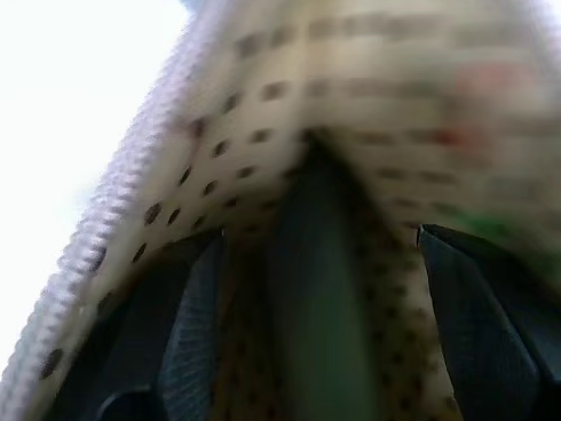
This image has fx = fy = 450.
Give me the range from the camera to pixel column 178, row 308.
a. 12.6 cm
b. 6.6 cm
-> b.
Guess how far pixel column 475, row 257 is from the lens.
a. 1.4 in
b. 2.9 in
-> b.
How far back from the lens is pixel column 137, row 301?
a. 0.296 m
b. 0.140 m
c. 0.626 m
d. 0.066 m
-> d.
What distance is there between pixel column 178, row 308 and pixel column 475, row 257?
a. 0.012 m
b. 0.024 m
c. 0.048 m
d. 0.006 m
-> c.
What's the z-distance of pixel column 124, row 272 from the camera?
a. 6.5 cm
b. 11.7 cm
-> a.
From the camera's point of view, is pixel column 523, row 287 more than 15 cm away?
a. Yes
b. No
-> b.
